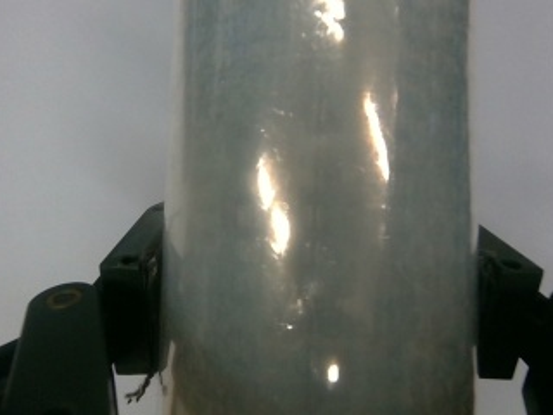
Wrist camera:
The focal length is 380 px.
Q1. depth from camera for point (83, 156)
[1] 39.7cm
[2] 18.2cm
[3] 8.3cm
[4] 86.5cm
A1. [2]

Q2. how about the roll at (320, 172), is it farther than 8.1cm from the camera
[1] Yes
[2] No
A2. [2]

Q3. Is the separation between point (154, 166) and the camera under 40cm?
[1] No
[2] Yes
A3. [2]

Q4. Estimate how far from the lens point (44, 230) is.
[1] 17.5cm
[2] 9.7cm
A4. [1]

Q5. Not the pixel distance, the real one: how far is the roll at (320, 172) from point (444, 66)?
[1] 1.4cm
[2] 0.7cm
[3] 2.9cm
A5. [3]

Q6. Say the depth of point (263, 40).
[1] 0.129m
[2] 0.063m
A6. [2]

